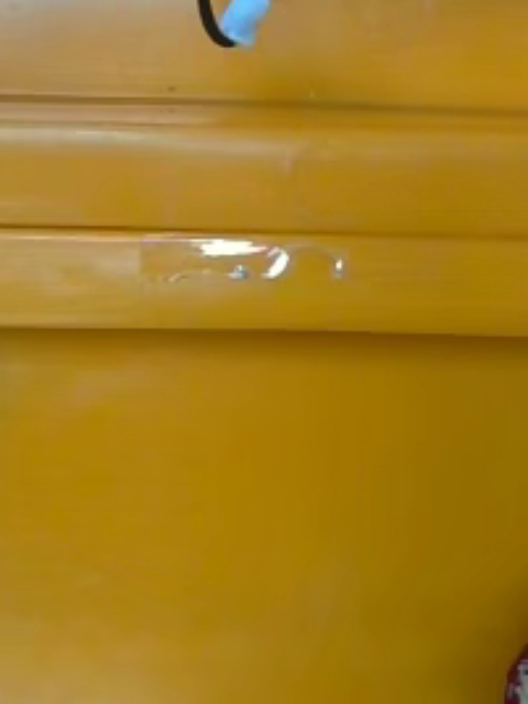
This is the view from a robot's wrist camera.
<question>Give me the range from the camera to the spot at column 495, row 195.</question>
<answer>6.3 inches</answer>
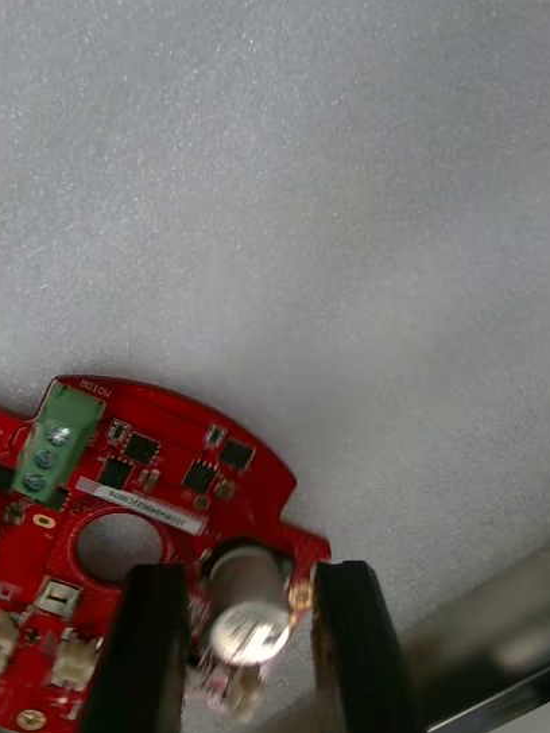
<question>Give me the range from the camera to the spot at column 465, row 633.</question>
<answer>5.2 inches</answer>
